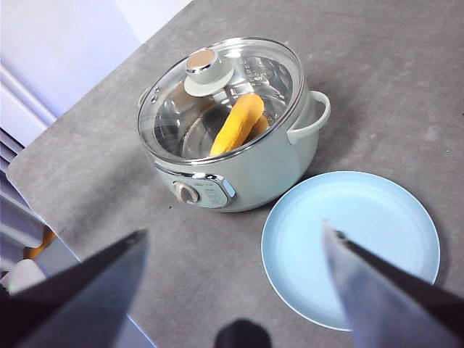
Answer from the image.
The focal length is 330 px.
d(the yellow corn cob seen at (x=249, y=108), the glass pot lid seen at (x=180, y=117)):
110 millimeters
